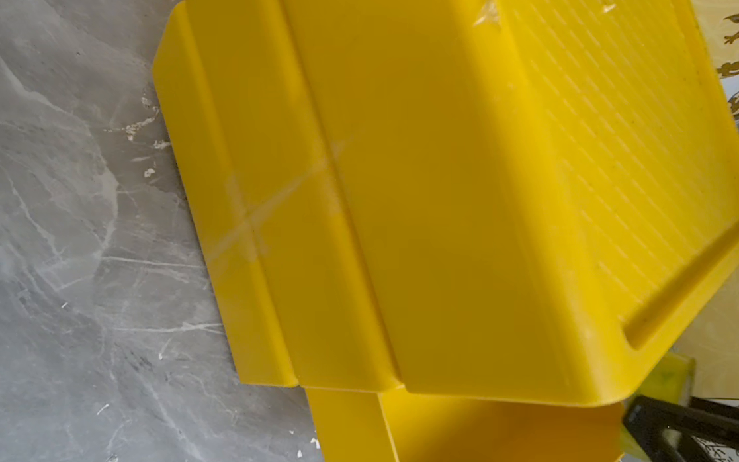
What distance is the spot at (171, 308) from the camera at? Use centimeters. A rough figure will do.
26cm
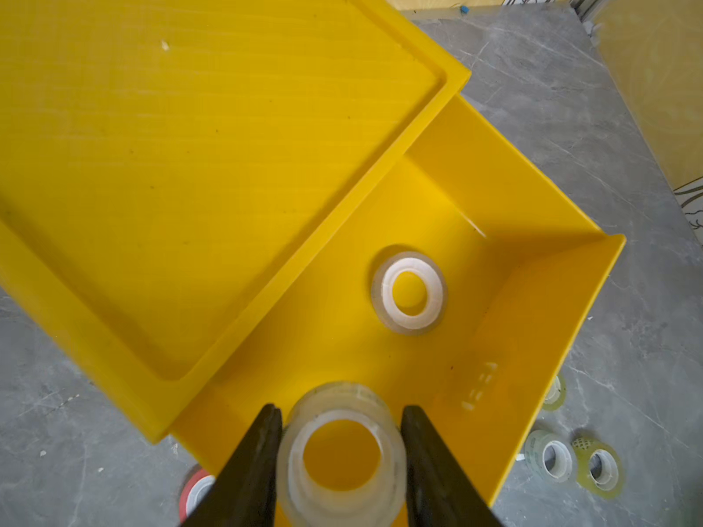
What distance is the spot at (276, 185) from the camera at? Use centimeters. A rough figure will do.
11cm
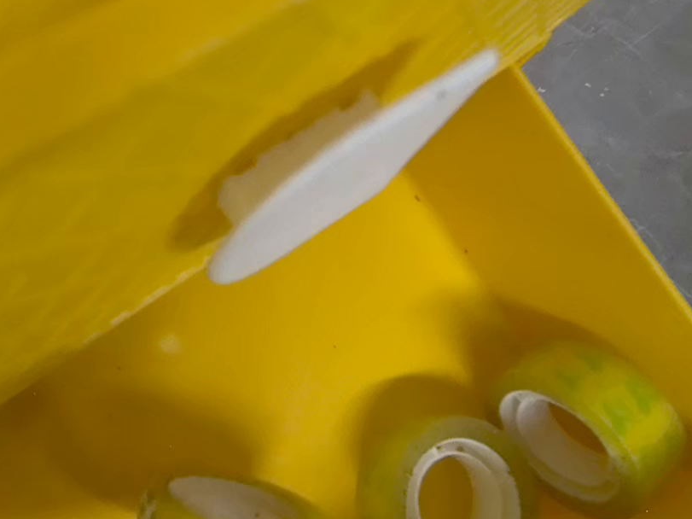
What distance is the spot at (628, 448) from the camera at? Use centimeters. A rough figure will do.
17cm
